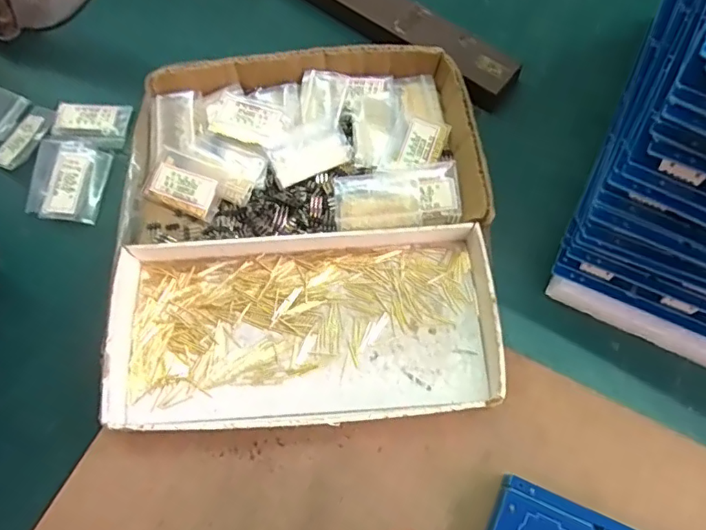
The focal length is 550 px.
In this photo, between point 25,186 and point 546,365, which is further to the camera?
point 25,186

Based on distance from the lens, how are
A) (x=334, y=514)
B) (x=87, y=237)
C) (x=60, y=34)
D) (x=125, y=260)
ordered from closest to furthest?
(x=334, y=514), (x=125, y=260), (x=87, y=237), (x=60, y=34)

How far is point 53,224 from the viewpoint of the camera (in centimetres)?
32.2

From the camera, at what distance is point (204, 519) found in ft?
0.847

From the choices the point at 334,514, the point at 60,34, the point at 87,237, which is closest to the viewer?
the point at 334,514

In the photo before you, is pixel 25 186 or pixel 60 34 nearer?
pixel 25 186

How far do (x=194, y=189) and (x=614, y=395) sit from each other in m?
0.244

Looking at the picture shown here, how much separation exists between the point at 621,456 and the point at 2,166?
38.0 centimetres

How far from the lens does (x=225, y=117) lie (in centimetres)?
32.0

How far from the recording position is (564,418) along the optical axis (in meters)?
0.269

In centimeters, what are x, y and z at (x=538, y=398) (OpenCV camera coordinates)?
(9.2, 6.7, 27.3)

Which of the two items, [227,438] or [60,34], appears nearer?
[227,438]

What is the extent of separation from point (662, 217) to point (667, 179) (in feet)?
0.076

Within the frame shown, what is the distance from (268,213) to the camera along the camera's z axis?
0.993 ft

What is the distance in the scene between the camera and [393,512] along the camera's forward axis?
10.16 inches

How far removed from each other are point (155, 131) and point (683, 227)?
0.278 meters

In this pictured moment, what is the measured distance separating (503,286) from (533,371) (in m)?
0.047

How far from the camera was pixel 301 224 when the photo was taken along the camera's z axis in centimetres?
30.1

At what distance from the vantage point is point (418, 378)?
27.4cm

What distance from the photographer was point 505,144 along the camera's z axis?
1.077 feet

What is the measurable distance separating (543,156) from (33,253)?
0.304 meters

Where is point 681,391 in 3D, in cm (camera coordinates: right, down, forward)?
(16.4, 6.3, 27.4)

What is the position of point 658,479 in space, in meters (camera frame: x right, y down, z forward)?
(0.144, 0.101, 0.257)
